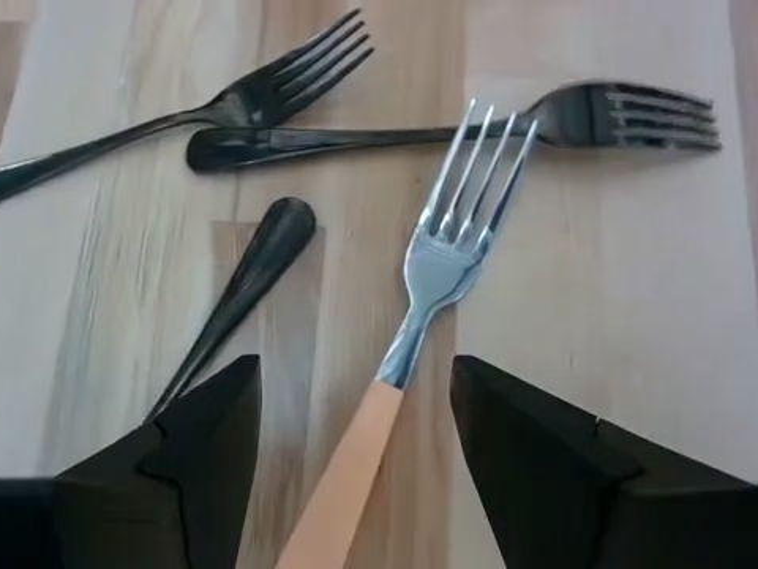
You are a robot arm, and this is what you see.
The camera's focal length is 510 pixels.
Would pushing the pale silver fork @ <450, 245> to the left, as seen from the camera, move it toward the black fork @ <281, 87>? Yes.
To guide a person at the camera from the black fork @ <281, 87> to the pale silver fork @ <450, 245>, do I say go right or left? Right.
